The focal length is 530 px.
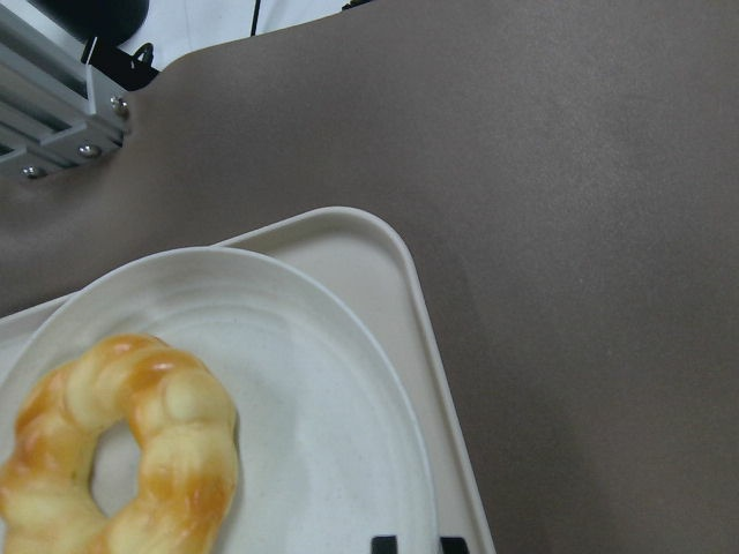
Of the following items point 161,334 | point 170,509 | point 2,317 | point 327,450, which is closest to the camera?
point 170,509

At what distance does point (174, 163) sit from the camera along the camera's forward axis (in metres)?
0.258

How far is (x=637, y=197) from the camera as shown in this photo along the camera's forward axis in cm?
19.9

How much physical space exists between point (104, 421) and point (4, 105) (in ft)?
0.456

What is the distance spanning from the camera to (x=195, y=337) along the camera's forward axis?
8.52 inches

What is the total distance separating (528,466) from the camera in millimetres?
192

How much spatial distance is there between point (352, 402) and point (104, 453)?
102 millimetres

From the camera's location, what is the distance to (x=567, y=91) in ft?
0.703

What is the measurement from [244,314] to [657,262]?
15.7 cm

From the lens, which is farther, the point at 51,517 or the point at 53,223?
the point at 53,223

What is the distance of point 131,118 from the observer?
0.874 feet

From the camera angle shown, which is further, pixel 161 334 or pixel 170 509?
pixel 161 334

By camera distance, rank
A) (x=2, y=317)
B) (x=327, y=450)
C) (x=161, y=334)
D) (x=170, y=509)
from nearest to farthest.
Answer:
(x=170, y=509) < (x=327, y=450) < (x=161, y=334) < (x=2, y=317)

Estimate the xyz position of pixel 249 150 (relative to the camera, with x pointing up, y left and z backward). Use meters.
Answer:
(0.058, 0.056, -0.249)

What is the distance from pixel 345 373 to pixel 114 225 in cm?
14.4

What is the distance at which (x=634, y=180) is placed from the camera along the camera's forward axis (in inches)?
7.91

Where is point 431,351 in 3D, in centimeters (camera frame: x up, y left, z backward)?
(-2.9, -2.3, -20.0)

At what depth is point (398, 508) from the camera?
183mm

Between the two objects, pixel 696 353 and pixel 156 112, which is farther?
pixel 156 112

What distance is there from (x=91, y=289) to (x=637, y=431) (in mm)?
209

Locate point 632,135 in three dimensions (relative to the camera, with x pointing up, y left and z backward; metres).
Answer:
(0.054, -0.100, -0.204)

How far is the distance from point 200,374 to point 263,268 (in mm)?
45

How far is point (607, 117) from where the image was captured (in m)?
0.208
